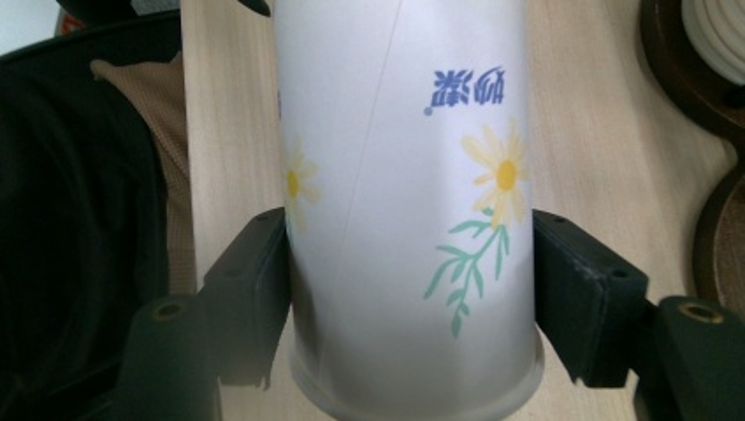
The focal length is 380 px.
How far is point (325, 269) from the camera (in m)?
0.065
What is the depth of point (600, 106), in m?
0.156
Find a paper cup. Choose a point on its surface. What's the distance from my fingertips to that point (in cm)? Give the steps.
Where the fingertips would meet: at (401, 239), depth ≈ 11.2 cm
Paper cup: at (405, 72), depth ≈ 5.5 cm
Forward = object depth − fingertip depth = 5.5 − 11.2 = -5.7 cm
Right of the fingertips ≈ -0.4 cm
Down from the fingertips ≈ -2.8 cm
Total distance = √(forward² + right² + down²) = √((-5.7)² + (-0.4)² + (-2.8)²) = 6.4 cm
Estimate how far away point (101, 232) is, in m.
0.215
